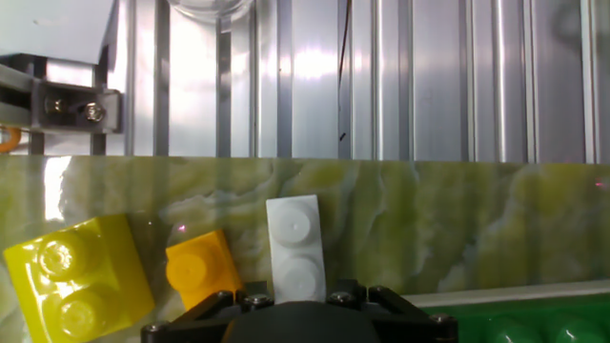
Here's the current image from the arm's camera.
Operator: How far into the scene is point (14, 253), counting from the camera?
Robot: Somewhere near 23.8 cm.
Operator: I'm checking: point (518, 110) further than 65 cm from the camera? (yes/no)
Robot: No
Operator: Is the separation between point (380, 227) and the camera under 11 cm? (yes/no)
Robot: No
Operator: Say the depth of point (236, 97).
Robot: I'd estimate 28.0 cm.
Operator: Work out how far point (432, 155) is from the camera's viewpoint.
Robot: Approximately 27.9 cm.
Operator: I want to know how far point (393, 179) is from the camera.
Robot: Somewhere near 27.6 cm.
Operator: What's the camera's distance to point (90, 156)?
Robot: Looks like 27.5 cm.
